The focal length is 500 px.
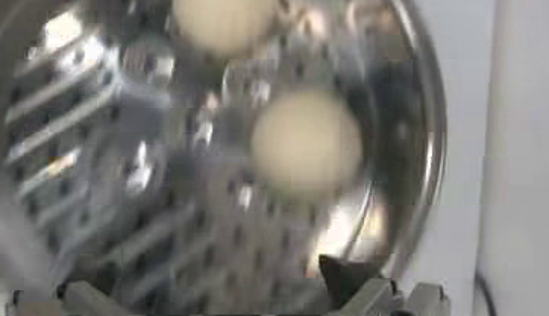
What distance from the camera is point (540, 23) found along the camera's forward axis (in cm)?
57.2

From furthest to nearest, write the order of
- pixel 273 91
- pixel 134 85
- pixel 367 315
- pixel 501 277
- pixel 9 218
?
1. pixel 501 277
2. pixel 273 91
3. pixel 134 85
4. pixel 9 218
5. pixel 367 315

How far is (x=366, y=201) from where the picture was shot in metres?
0.361

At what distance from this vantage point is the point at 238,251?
0.339m

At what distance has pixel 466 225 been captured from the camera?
0.573 m

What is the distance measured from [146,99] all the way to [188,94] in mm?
30

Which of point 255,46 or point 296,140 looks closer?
point 296,140

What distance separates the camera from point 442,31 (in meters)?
0.596

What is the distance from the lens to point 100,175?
0.316 m

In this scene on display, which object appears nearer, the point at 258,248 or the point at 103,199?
the point at 103,199

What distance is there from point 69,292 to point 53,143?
0.549 ft

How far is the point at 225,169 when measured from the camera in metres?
0.343

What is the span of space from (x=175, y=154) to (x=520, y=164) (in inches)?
15.51

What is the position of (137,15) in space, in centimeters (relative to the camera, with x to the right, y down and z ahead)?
(-9.6, -9.9, 33.9)

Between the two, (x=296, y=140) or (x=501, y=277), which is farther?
(x=501, y=277)

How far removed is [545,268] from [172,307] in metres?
0.368

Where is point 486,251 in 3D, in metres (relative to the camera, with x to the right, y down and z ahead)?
(0.223, 0.100, 0.573)

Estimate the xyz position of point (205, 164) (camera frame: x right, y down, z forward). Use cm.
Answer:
(-4.8, 0.5, 33.9)

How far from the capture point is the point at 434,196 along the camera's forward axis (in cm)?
31.0

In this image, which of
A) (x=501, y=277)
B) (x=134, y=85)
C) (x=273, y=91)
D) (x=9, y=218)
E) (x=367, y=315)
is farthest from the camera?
(x=501, y=277)

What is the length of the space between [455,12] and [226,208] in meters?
0.409

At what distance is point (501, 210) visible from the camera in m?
0.573

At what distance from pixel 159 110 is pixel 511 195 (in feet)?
1.327
